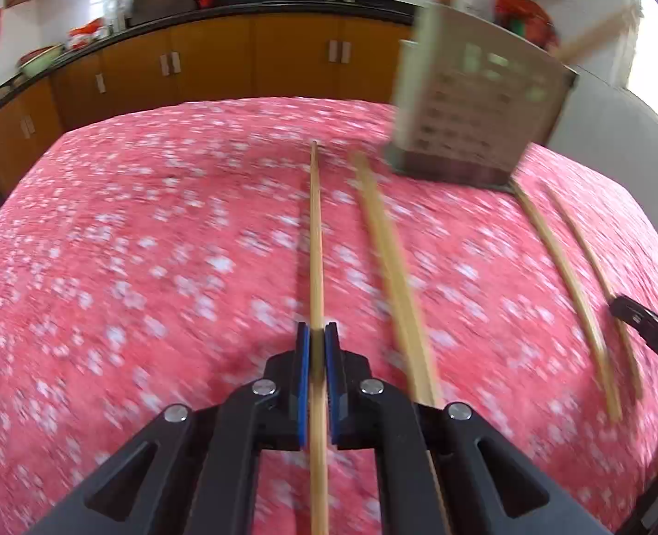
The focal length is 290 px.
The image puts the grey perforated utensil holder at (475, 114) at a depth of 6.7 in.
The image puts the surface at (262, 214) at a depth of 6.9 in.
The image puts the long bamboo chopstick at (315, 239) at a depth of 6.3 in.
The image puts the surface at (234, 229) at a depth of 6.5 in.
